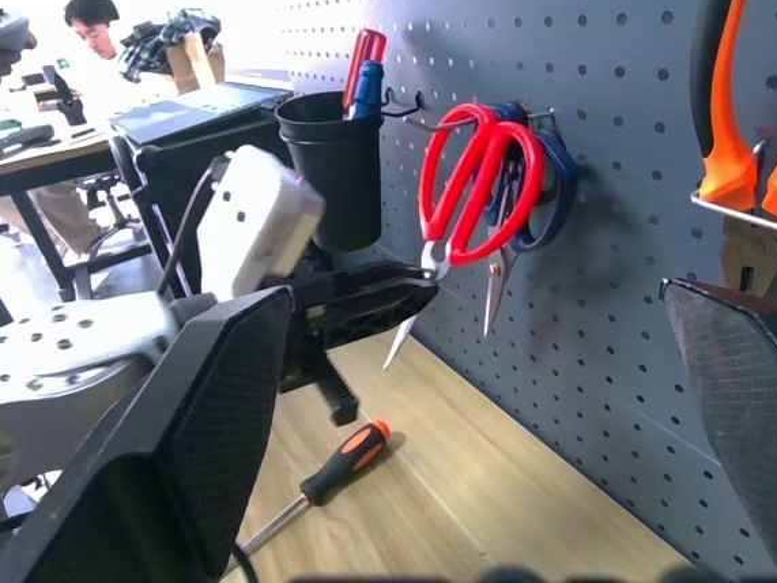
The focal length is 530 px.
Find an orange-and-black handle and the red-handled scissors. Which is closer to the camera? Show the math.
Orange-and-black handle: at (361, 447), depth ≈ 44.0 cm
Red-handled scissors: at (479, 164), depth ≈ 29.4 cm
Compare the depths: 29.4 < 44.0
Closer to the camera: red-handled scissors
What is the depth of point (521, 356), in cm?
43.7
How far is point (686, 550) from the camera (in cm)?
34.7
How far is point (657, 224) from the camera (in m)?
0.285
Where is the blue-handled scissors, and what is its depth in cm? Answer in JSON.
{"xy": [561, 194], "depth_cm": 30.0}
